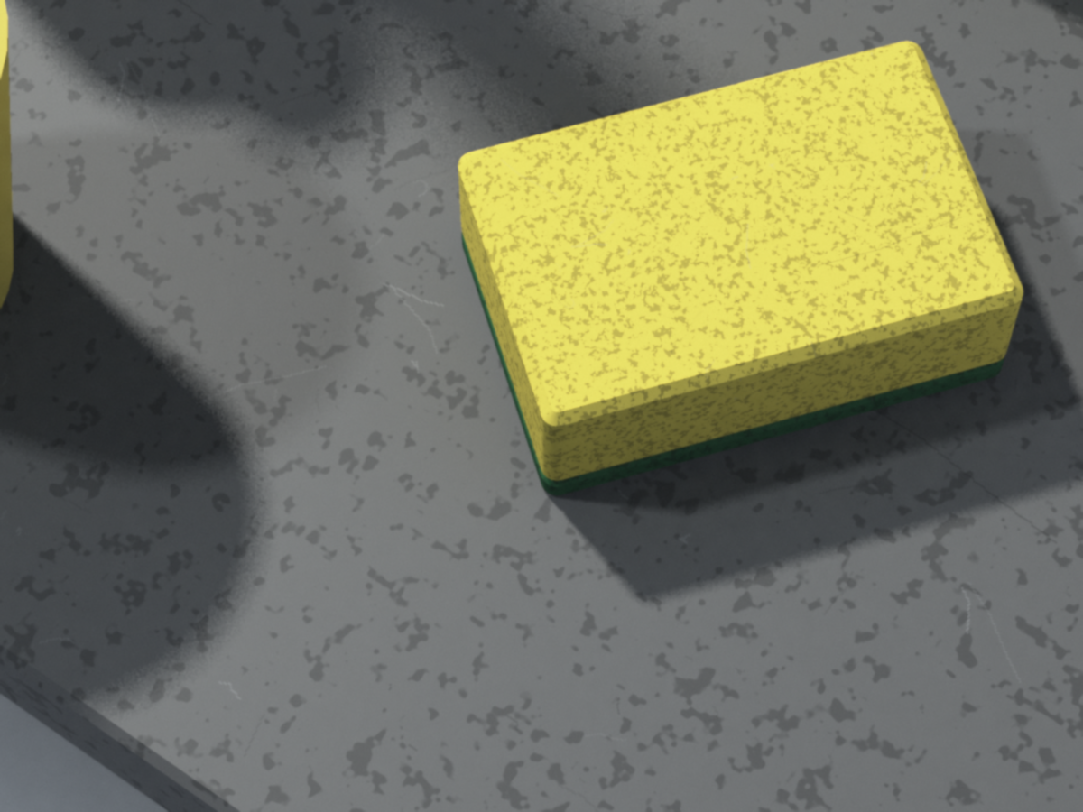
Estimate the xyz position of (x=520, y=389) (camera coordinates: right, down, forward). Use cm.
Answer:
(-0.4, -0.3, 59.9)

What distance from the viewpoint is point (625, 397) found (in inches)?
22.79

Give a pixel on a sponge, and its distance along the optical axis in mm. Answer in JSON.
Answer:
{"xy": [735, 266], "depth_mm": 591}

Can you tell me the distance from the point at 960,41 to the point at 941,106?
51 mm

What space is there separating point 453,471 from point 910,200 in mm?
105

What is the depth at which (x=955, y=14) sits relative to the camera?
0.658 metres

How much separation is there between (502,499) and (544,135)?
72 mm

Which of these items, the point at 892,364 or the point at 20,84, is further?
the point at 20,84

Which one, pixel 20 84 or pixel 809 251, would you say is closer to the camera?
pixel 809 251

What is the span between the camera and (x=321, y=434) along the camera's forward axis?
0.613 m

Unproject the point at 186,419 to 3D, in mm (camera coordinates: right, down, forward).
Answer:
(-71, 3, 614)

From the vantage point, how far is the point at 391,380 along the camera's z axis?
61.8cm

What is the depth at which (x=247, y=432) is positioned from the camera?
0.613m

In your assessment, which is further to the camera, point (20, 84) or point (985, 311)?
point (20, 84)

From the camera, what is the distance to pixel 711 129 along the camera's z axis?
605 millimetres

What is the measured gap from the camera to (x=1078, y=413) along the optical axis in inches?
24.20

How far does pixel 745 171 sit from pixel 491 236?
0.170 feet

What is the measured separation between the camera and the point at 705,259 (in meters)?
0.592
